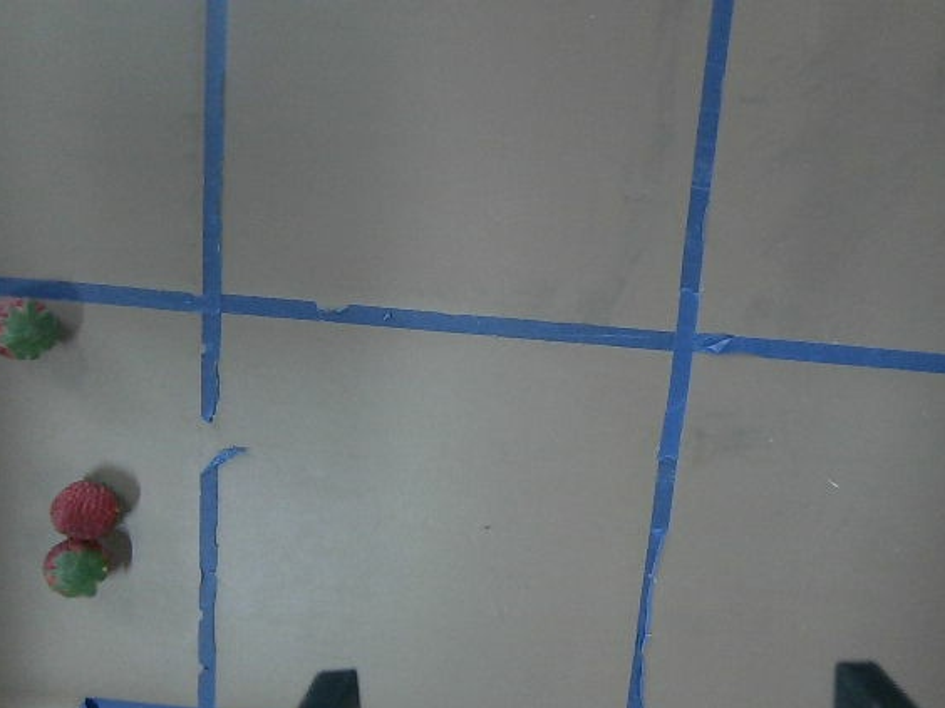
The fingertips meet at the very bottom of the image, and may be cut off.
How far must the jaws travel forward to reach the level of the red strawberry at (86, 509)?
To be level with the red strawberry at (86, 509), the gripper must still advance 9.4 in.
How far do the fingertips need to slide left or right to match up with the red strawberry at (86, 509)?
The side offset from the fingertips to the red strawberry at (86, 509) works out to 9.7 in left.
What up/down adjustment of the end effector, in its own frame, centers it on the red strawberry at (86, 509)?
The TCP, moving up or down in gripper coordinates to center on the red strawberry at (86, 509), needs to go 0.9 in down.
